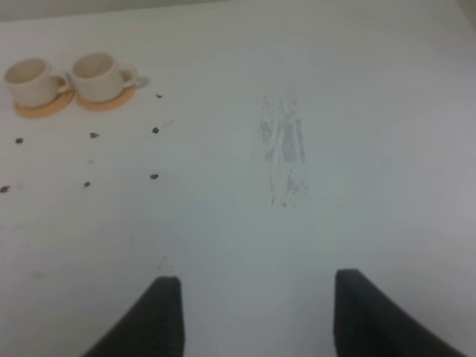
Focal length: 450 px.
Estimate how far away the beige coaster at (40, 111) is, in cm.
54.0
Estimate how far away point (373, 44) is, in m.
0.592
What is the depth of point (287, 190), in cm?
44.5
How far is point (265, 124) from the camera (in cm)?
51.1
